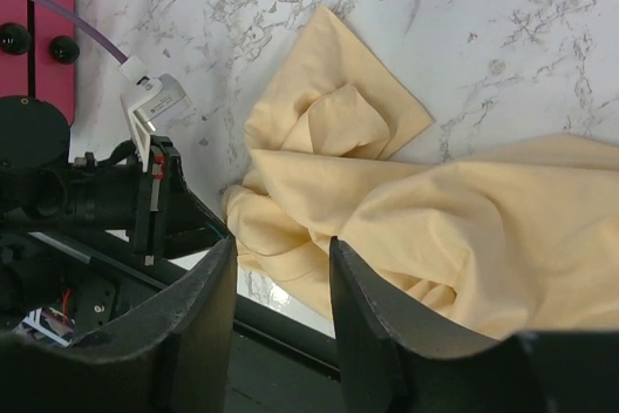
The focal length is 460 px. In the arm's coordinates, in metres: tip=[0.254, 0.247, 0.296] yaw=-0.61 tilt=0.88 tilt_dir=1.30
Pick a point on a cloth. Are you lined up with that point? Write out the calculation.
Cloth: pixel (538, 234)
Where the gripper would land if lowered vertically: (388, 199)
Gap right in the picture ≈ 0.105 m
Gap up in the picture ≈ -0.028 m
Picture right, in the arm's axes = (cos(yaw), sin(yaw)) = (cos(-0.61), sin(-0.61)) = (0.820, -0.573)
Picture up, in the arm's axes = (-sin(yaw), cos(yaw)) = (0.573, 0.820)
Move = gap right × picture right + gap up × picture up = 0.105 × (0.820, -0.573) + (-0.028) × (0.573, 0.820) = (0.070, -0.083) m
New position = tip + move = (0.254, 0.247) + (0.070, -0.083) = (0.324, 0.164) m
Distance to move = √(0.070² + (-0.083)²) = 0.109 m
Lined up (within 0.02 m)? 0.109 ≥ 0.02, so no
